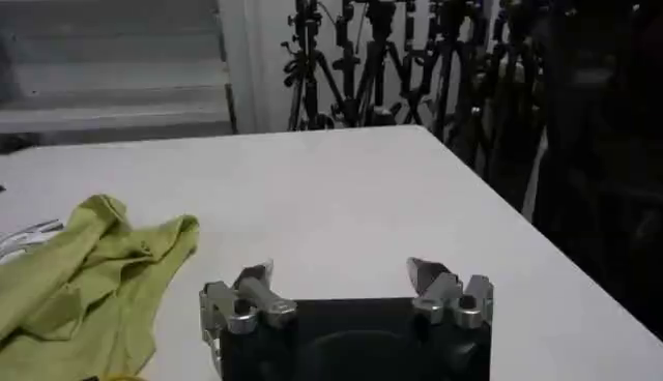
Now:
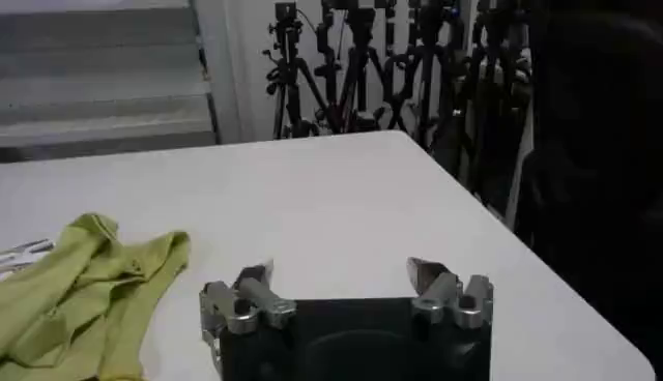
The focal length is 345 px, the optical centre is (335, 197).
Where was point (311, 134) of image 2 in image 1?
[326, 127]
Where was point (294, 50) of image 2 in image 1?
[313, 42]
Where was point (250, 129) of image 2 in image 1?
[265, 121]
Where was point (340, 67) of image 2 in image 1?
[358, 61]
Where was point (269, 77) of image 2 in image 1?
[287, 69]
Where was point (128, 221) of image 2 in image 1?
[142, 205]
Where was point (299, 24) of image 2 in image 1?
[319, 16]
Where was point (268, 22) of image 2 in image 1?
[288, 14]
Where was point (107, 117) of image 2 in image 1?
[126, 105]
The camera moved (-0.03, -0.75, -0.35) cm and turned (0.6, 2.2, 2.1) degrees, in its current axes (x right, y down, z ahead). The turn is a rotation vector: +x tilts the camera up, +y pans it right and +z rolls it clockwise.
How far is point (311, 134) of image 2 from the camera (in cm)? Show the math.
Match in image 1: (326, 127)
Lens distortion: small
Without the rotation = (326, 127) rotated by (-0.6, -2.2, -2.1) degrees = (310, 131)
Parallax in y = 131 - 134 = -3 px, too small to triangulate
Estimated depth ≈ 124.5 cm
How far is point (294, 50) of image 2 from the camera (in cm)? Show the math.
Match in image 1: (313, 42)
Lens distortion: small
Without the rotation = (313, 42) rotated by (-0.6, -2.2, -2.1) degrees = (294, 47)
Parallax in y = 47 - 50 = -3 px, too small to triangulate
Estimated depth ≈ 109.5 cm
